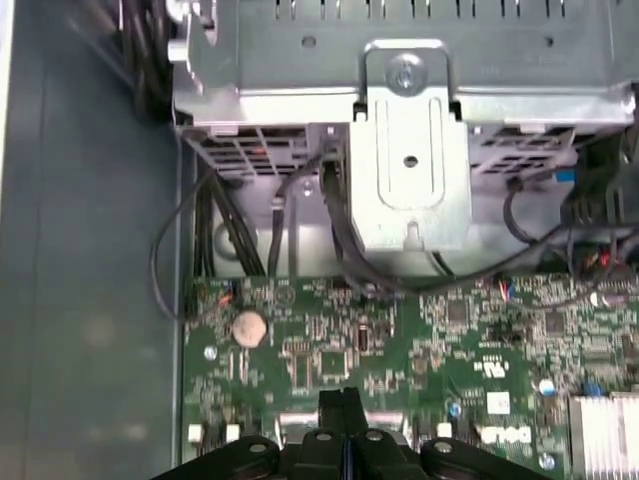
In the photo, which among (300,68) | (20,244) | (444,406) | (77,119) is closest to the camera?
(20,244)

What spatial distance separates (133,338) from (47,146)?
9.1cm

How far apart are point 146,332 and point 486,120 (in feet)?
0.60

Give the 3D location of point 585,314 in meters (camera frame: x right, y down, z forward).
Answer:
(0.160, 0.042, 0.234)

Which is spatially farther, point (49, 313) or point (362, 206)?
point (362, 206)

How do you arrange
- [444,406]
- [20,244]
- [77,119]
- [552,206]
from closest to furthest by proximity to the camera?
[20,244] → [77,119] → [444,406] → [552,206]

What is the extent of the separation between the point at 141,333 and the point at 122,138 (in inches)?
3.52

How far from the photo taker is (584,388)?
9.01 inches

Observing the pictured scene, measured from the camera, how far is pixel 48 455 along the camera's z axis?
12.1 cm

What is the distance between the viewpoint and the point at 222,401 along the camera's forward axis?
0.759 ft

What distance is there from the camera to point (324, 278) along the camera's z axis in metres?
0.24

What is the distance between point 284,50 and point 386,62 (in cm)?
4.3

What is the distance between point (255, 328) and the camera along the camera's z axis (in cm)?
22.9

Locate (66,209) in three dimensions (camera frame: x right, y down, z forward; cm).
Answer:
(-8.5, -1.2, 13.3)

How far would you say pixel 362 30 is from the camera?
166 mm

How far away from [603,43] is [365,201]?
0.394 ft

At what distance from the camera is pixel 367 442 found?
0.340ft

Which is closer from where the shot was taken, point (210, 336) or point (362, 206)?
point (362, 206)

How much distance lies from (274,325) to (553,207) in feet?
0.64

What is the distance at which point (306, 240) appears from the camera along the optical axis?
0.25 m

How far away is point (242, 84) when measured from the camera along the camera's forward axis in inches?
6.45

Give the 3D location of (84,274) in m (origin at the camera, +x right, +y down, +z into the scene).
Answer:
(-0.084, 0.011, 0.142)

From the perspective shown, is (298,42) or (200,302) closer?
(298,42)
